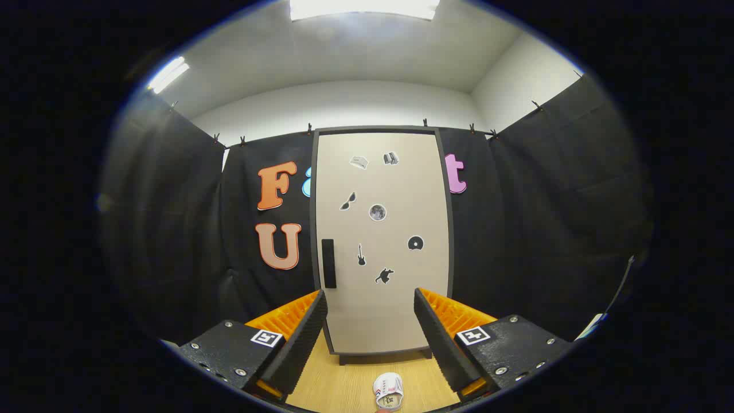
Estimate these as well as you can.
**Question:** What depth would a depth sensor at the camera report for the dark vertical handle located at [328, 264]? Roughly is fine.
**Answer:** Approximately 411 millimetres

**Question:** Estimate depth: point [388, 89]. Roughly is fine.
**Answer:** Approximately 1300 millimetres

**Question:** How much distance separates the camera from the tall shoe cabinet located at [382, 241]? Roughly is fine.
**Answer:** Approximately 446 millimetres

**Question:** Is point [258, 157] less than 2000 millimetres away from where the picture was taken?
**Answer:** Yes

**Question:** Point [294, 237] vs point [356, 227], which is nearer the lens?
**Answer:** Point [356, 227]

**Question:** Does point [436, 137] lie beyond 1000 millimetres of the camera?
**Answer:** No

**Question:** I need the actual distance from the tall shoe cabinet located at [382, 241] to the dark vertical handle located at [328, 264], not the on-screen one. Roughly is fine.
**Answer:** Approximately 141 millimetres

**Question:** Estimate the distance between the camera and point [470, 242]. Roughly is fine.
**Answer:** Approximately 1046 millimetres

